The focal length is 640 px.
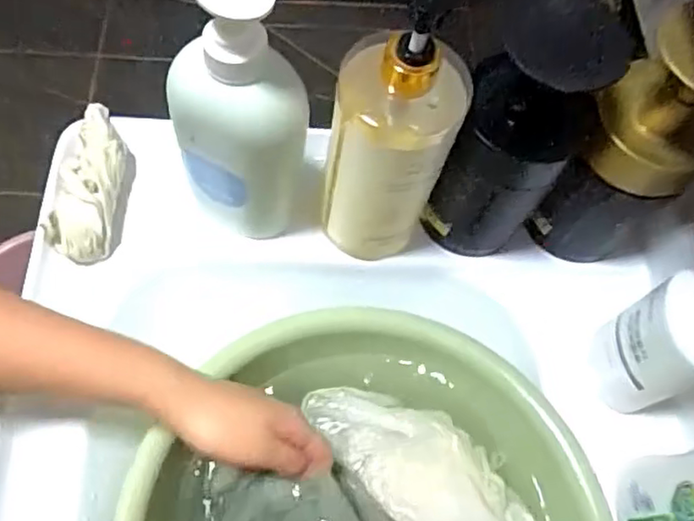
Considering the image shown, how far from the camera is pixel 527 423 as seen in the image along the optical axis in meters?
0.462

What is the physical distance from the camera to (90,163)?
467mm

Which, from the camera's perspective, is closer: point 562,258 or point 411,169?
point 411,169

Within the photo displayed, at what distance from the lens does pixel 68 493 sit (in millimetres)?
413

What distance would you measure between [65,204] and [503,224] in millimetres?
325

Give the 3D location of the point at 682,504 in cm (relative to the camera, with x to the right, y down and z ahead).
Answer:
(18.5, 13.4, 36.6)

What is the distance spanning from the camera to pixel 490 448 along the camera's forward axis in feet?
1.588

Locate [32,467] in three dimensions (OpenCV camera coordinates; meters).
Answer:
(-0.205, 0.134, 0.407)

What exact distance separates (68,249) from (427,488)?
306mm

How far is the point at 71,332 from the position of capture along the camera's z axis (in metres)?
0.342

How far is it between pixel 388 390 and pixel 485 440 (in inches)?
3.17

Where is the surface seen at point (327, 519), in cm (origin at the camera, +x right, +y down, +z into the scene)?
(-1.3, 16.0, 39.8)

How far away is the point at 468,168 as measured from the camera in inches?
17.60

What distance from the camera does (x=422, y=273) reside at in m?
0.503

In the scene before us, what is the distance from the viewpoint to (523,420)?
463 mm

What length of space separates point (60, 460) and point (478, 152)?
34.7cm

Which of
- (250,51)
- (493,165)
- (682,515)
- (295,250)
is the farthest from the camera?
(295,250)

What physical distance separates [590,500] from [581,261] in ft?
0.579

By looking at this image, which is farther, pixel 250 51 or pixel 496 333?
pixel 496 333

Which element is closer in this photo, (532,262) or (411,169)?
(411,169)

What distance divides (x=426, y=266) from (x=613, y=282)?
0.482 feet

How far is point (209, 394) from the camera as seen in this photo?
0.367 m

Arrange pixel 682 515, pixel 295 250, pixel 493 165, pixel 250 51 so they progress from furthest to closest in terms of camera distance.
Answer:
pixel 295 250 → pixel 493 165 → pixel 682 515 → pixel 250 51
